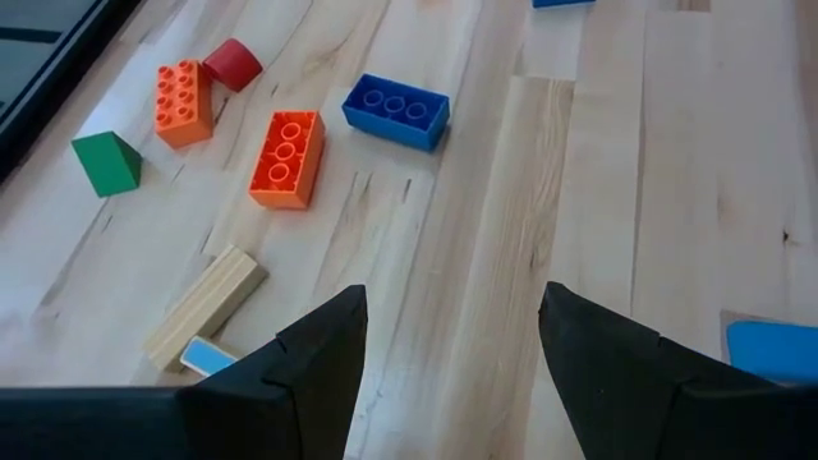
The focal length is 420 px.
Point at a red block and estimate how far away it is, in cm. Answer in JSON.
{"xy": [231, 64], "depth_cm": 31.4}
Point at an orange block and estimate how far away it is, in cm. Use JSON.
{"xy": [283, 183], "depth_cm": 25.4}
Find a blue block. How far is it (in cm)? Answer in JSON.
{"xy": [399, 113], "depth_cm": 26.8}
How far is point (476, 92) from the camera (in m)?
0.294
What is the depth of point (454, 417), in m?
0.206
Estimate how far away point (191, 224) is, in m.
0.276
